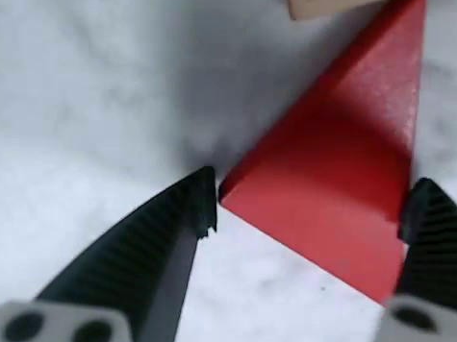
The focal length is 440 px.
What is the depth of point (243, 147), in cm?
13.0
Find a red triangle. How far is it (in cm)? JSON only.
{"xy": [321, 184], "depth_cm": 12.8}
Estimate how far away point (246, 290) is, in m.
0.155
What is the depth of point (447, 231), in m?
0.101
